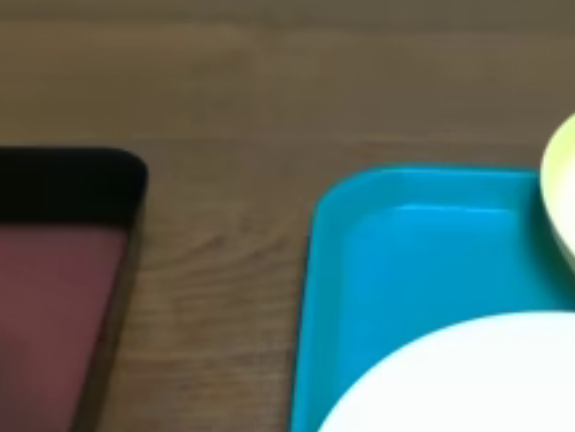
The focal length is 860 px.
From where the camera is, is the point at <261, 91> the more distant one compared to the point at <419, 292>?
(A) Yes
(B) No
(A) Yes

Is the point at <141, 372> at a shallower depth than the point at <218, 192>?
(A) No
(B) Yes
(B) Yes

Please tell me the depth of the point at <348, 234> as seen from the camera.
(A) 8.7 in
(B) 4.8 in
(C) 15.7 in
(C) 15.7 in

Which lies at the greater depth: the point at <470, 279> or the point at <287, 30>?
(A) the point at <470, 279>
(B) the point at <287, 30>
(B) the point at <287, 30>

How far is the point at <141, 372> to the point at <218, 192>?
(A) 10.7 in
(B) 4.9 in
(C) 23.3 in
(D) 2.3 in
(B) 4.9 in

